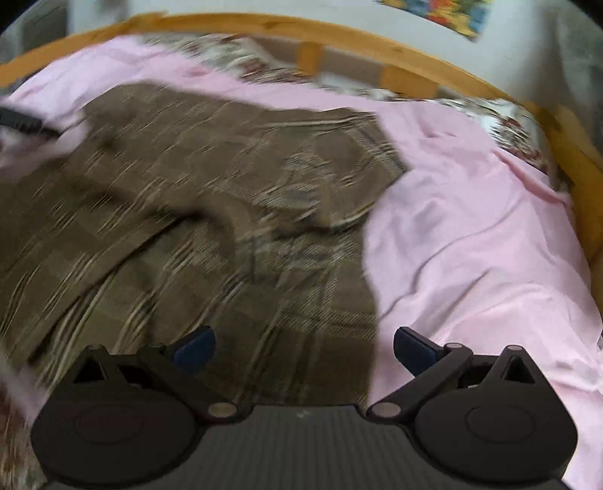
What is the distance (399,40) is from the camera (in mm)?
455

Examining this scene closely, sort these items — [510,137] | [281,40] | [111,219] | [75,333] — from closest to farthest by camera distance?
[75,333] → [111,219] → [510,137] → [281,40]

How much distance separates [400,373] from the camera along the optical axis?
175 mm

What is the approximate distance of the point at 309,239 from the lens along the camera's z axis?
235 mm

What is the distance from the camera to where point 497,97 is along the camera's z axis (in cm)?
39.4

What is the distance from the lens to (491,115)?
14.11 inches

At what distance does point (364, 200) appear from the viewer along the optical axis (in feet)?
0.834

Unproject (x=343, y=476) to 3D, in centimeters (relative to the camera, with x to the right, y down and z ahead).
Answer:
(0.6, 3.6, 3.7)

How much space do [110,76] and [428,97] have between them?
626 mm

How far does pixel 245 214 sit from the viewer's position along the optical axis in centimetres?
24.1

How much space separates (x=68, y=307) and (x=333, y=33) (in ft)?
2.138

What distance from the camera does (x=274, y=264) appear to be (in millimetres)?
218

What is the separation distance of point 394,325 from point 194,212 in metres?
0.193

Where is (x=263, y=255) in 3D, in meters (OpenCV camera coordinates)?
(-0.034, -0.006, 0.217)

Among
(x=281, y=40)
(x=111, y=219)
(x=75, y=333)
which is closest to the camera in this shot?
(x=75, y=333)

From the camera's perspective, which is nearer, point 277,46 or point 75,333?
point 75,333

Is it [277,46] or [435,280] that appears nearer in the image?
[435,280]

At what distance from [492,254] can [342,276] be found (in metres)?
0.163

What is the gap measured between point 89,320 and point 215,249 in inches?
4.64

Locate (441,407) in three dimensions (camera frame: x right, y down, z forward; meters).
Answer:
(0.031, 0.033, 0.053)

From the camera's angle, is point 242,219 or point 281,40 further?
point 281,40

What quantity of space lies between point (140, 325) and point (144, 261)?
0.058 meters

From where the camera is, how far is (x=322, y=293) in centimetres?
20.7
